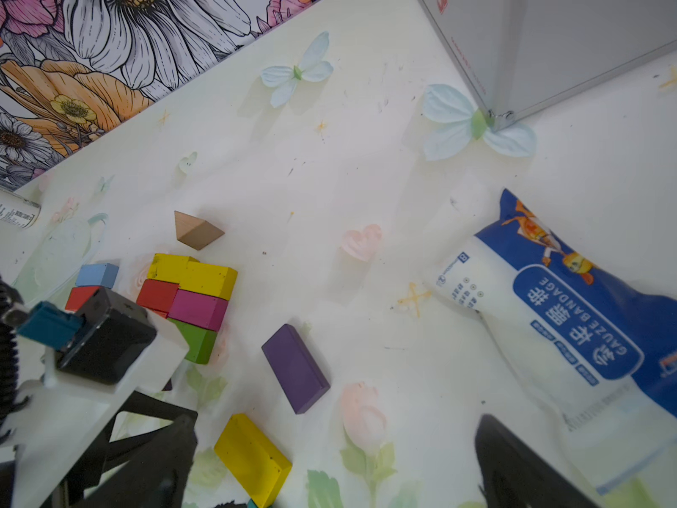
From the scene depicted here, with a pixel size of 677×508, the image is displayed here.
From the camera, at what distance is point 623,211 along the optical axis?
7.27 inches

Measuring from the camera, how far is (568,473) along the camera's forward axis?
15.4cm

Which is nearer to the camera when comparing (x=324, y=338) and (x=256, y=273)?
(x=324, y=338)

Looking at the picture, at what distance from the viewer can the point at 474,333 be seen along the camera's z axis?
0.634 ft

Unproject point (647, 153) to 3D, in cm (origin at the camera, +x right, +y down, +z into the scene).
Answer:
(20.2, -6.1, 19.2)

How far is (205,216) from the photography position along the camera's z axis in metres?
0.337

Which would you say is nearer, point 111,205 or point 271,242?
point 271,242

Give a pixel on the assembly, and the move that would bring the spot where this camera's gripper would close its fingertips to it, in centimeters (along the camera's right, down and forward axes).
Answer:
(191,298), offset (-14.7, -1.2, 18.8)

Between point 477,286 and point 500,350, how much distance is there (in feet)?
0.155

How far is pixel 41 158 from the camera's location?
0.578 metres

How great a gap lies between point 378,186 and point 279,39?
0.927 ft

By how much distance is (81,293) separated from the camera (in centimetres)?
35.5

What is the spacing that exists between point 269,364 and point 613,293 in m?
0.221

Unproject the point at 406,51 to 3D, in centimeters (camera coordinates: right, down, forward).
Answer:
(7.0, -19.3, 30.2)

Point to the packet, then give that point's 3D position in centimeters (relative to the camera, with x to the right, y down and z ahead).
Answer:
(595, 334), at (12.6, 3.7, 14.1)

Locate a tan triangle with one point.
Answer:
[196,231]

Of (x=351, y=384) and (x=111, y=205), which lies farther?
(x=111, y=205)

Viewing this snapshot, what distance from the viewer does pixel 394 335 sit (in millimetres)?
213

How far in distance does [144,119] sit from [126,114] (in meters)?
0.124

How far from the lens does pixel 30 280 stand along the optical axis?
0.445m
